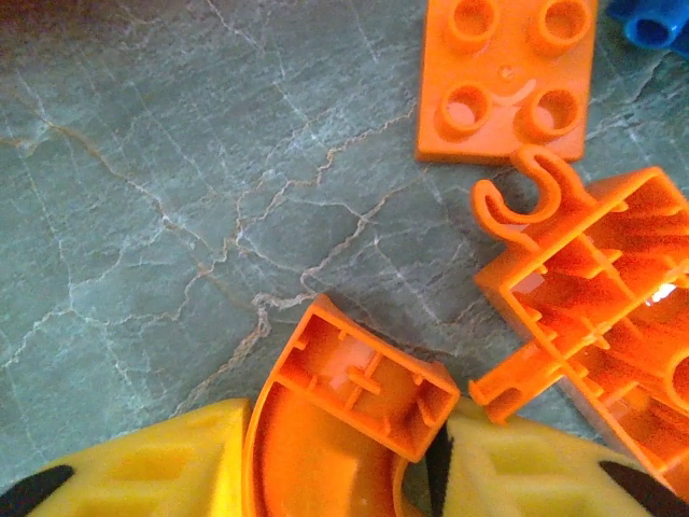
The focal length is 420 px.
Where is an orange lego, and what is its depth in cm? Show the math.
Location: (506, 74)
Opposite edges: (423, 76), (589, 84)
Size in pixels = √((589 - 423)² + (84 - 76)²) = 166 px
Actual size ≈ 3.1 cm
Distance from the camera = focal length · actual size / size in pixels = 420 · 3.1 / 166 = 7.8 cm
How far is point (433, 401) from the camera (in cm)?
8.4
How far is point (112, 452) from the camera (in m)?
0.07
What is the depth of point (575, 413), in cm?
9.2
